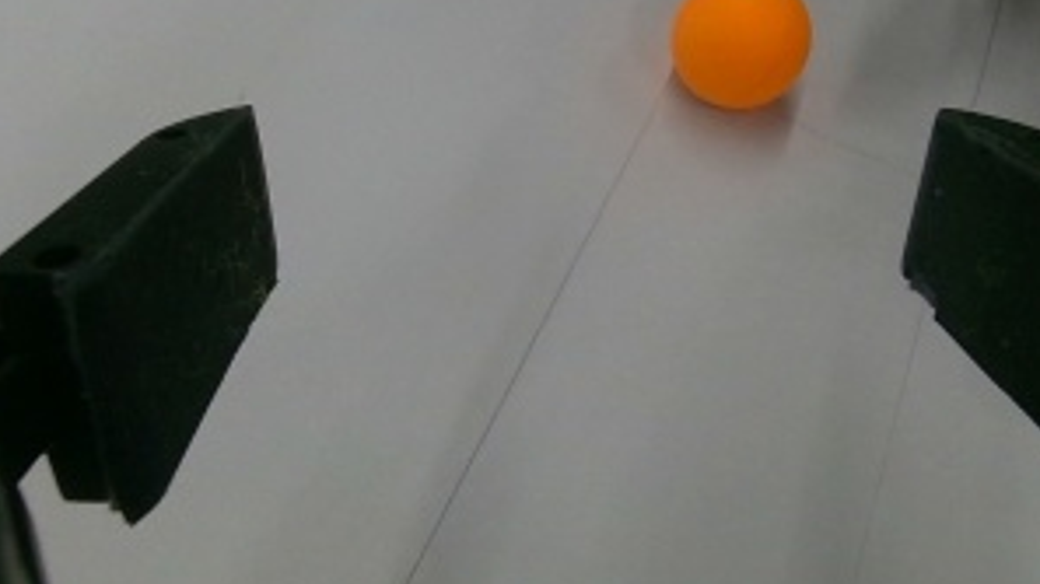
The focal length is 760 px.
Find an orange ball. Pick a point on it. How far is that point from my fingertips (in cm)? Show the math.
Where the fingertips would meet: at (575, 181), depth ≈ 10.8 cm
Orange ball: at (740, 33), depth ≈ 20.9 cm
Ahead = object depth − fingertip depth = 20.9 − 10.8 = 10.1 cm
Right of the fingertips ≈ 5.0 cm
Down from the fingertips ≈ -4.5 cm
Straight-line distance = √(ahead² + right² + down²) = √(10.1² + 5.0² + (-4.5)²) = 12.1 cm
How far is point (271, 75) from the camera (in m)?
0.227
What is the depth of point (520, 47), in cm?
24.2
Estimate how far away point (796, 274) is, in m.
0.214
